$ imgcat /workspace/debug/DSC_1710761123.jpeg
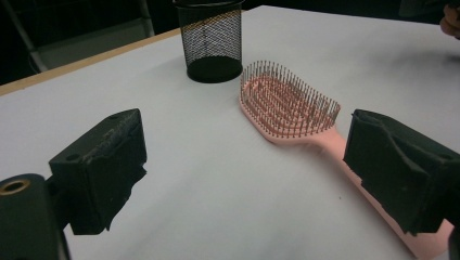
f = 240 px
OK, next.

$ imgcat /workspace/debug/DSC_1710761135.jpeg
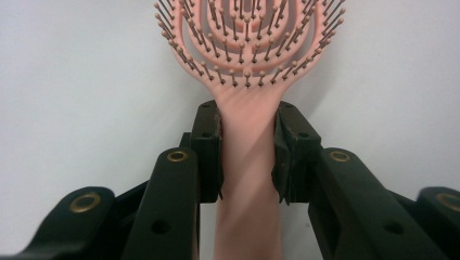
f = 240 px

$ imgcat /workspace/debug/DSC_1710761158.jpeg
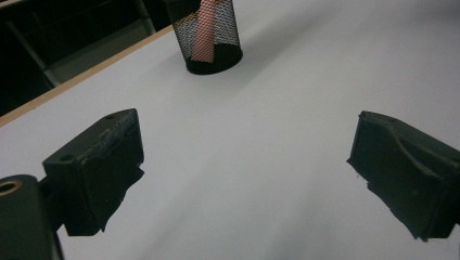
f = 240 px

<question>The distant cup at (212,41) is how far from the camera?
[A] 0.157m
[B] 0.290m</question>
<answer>B</answer>
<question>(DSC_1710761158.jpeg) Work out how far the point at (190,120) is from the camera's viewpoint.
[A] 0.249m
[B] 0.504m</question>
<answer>A</answer>
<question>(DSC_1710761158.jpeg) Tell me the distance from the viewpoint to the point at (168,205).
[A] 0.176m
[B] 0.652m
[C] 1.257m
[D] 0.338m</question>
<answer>A</answer>
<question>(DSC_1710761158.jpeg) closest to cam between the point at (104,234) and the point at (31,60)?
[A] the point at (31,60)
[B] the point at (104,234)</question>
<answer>B</answer>
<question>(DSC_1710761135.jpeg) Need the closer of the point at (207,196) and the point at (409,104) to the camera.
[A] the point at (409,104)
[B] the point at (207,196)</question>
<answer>B</answer>
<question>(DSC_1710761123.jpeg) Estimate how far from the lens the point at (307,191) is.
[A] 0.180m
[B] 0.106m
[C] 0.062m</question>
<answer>A</answer>
